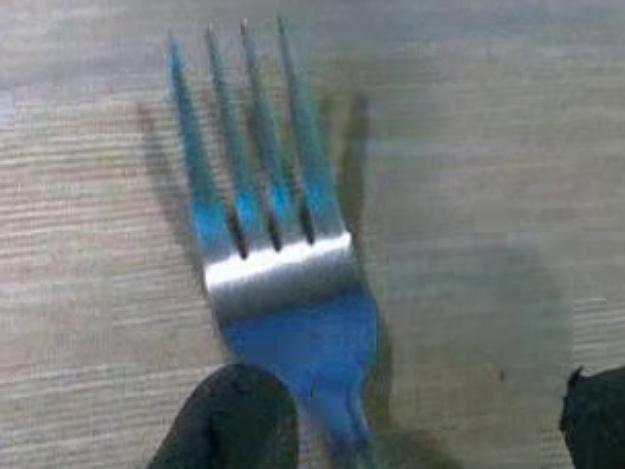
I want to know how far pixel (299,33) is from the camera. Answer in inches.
about 7.3 inches
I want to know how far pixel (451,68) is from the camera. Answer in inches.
about 7.2 inches
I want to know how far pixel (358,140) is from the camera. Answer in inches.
about 6.6 inches
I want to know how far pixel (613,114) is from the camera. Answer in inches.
about 7.0 inches
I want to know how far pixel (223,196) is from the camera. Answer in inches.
about 5.9 inches
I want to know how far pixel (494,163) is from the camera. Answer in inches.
about 6.6 inches
